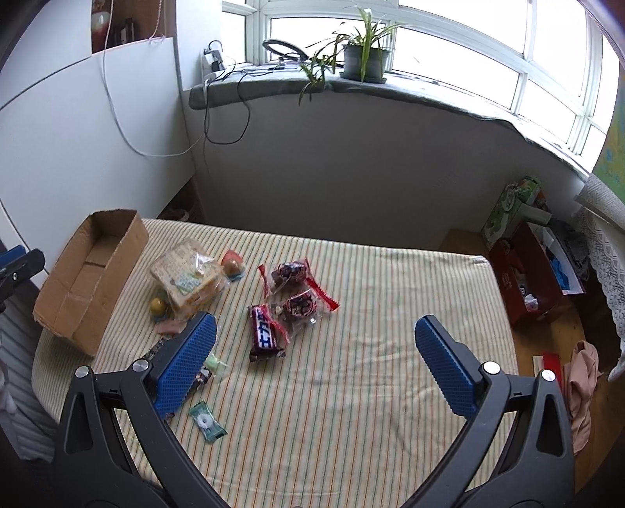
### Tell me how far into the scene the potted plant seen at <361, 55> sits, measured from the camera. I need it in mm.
459

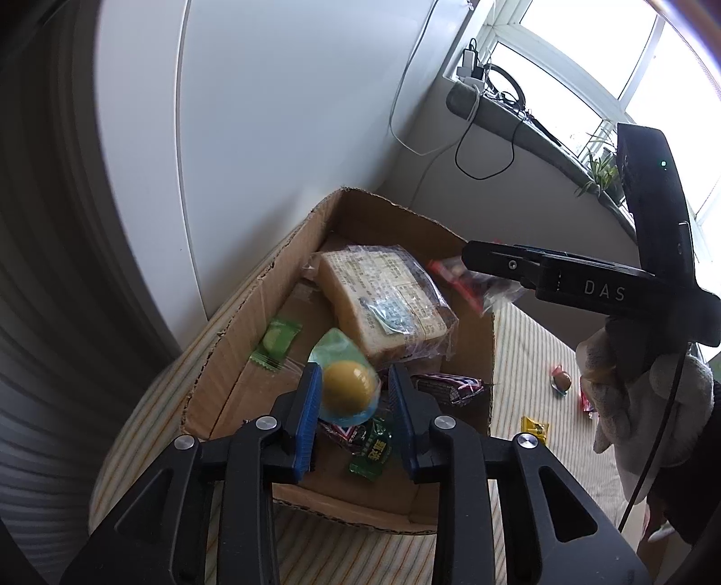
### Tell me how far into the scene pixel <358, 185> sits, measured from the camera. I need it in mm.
451

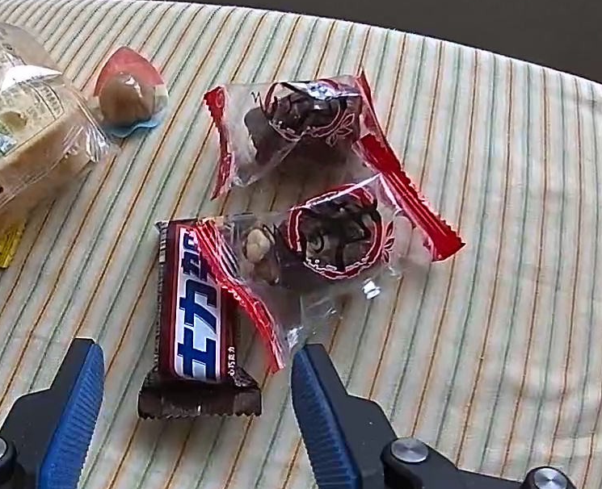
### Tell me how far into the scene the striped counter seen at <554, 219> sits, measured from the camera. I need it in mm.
196

